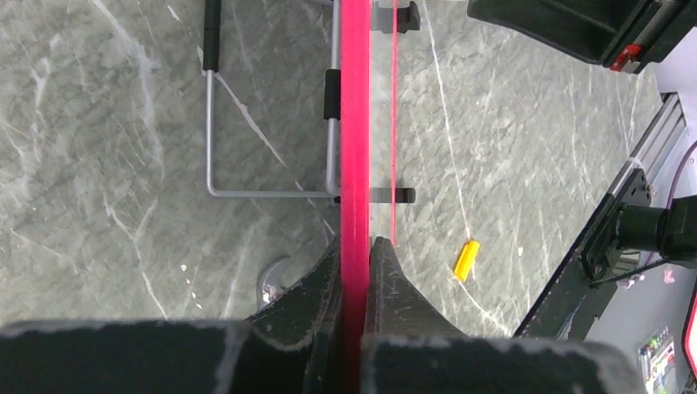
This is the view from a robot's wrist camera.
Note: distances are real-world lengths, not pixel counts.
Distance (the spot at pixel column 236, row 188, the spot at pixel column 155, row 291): 8.6 centimetres
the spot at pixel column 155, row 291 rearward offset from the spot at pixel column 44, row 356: 26.5 centimetres
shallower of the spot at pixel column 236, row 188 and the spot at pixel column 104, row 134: the spot at pixel column 104, row 134
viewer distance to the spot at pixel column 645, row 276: 68.3 centimetres
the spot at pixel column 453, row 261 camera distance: 44.6 centimetres
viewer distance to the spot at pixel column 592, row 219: 58.9 centimetres
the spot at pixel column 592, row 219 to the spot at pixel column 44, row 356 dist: 66.2 centimetres
